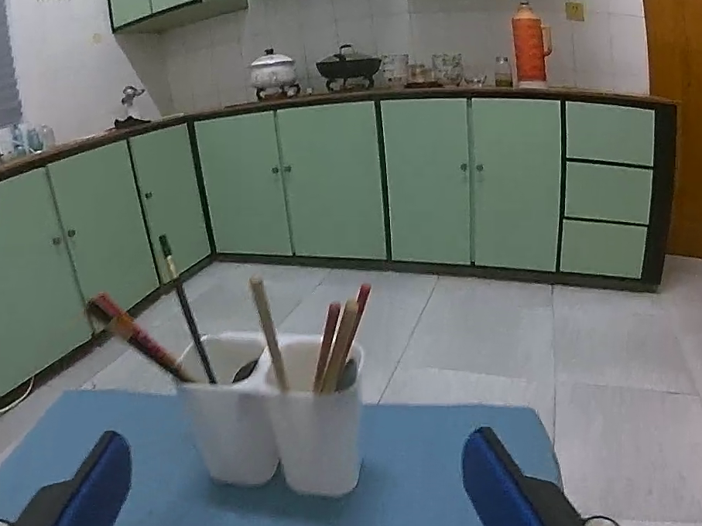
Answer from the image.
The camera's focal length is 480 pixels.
**Question:** Estimate the physical length of the white twin-cup plastic utensil holder @ 229,418 from the picture. (Unit: cm) Format: JSON
**Answer:** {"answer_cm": 13.7}

